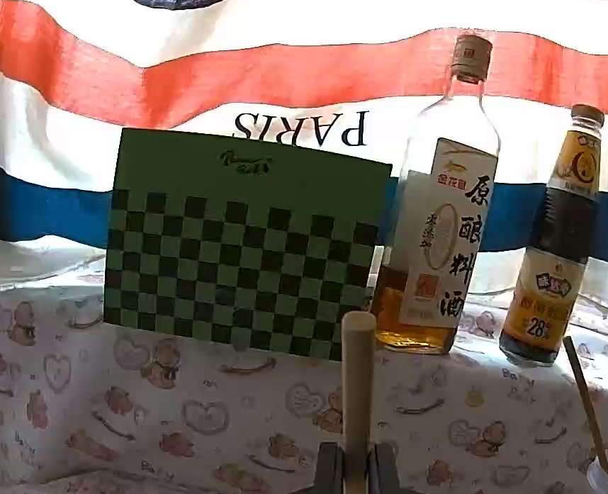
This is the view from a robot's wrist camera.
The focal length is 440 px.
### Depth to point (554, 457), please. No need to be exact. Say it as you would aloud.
Thirty-one centimetres.

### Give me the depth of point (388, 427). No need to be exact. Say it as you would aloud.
Thirty centimetres.

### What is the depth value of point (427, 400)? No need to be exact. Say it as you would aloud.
Thirty centimetres.

